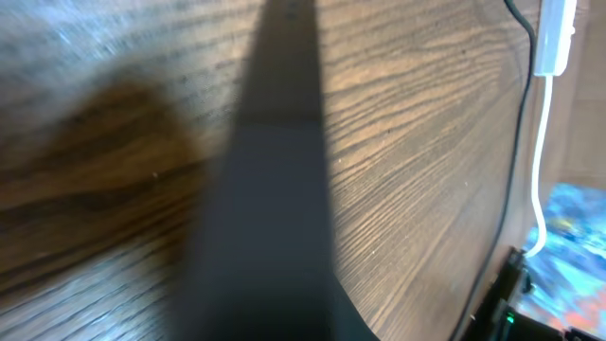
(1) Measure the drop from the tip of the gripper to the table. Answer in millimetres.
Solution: I'd estimate 40 millimeters.
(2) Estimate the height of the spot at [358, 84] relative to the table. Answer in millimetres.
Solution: Its height is 0 millimeters.
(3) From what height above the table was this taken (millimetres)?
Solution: It's 102 millimeters up.
